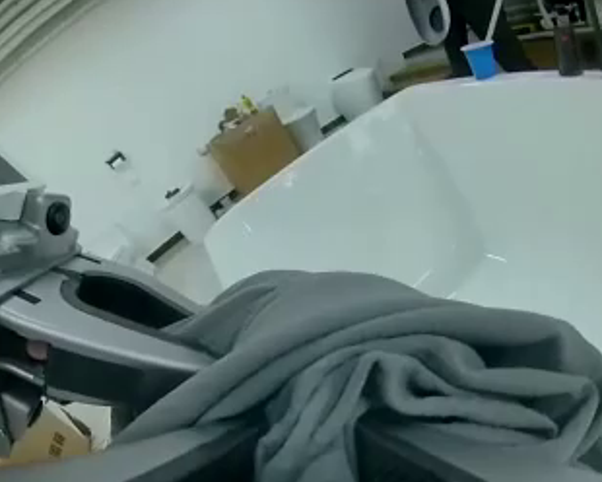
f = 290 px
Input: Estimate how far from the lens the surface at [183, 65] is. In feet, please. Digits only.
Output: 8.5
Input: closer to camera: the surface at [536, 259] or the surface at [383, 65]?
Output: surface at [536, 259]
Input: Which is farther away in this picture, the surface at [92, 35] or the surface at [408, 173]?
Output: surface at [92, 35]
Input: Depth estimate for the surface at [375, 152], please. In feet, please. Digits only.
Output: 2.4
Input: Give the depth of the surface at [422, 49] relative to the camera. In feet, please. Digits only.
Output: 11.4
